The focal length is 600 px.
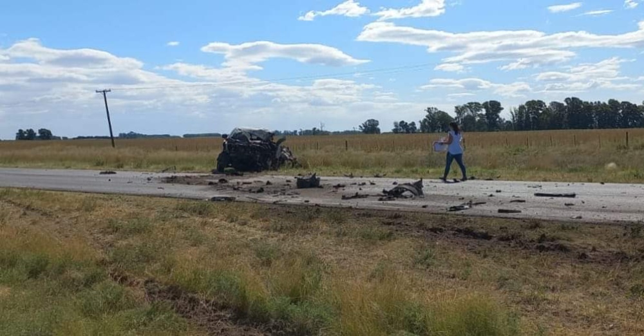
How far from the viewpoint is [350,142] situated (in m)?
52.1

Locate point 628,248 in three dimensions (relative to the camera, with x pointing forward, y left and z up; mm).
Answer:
(7777, -3953, -1043)

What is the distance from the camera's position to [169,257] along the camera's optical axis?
7965mm

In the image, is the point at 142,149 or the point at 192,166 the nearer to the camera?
the point at 192,166

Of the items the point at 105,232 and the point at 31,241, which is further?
the point at 105,232

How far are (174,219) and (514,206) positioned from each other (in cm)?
652

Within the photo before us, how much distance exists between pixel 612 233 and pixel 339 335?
5263 mm

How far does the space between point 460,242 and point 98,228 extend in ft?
21.6

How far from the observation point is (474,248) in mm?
8297

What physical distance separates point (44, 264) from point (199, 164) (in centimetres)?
2104

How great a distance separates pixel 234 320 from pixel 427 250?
3148 millimetres

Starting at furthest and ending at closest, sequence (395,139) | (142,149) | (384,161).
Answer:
(395,139) > (142,149) > (384,161)

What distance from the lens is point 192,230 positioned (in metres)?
10.2

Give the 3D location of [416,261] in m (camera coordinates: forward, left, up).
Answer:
(7.73, -1.22, -1.20)

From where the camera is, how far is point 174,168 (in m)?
26.0

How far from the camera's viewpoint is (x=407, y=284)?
649 centimetres

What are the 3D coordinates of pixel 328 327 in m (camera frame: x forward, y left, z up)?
(5.47, -0.06, -1.45)

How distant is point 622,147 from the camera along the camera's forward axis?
101 feet

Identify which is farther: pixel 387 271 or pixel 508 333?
pixel 387 271

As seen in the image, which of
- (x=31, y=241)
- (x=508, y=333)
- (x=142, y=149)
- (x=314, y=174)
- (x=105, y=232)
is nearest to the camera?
(x=508, y=333)

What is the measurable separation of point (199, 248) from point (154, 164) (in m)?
22.9

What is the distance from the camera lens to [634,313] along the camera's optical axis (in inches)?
221

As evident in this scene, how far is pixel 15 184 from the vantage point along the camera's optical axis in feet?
69.1
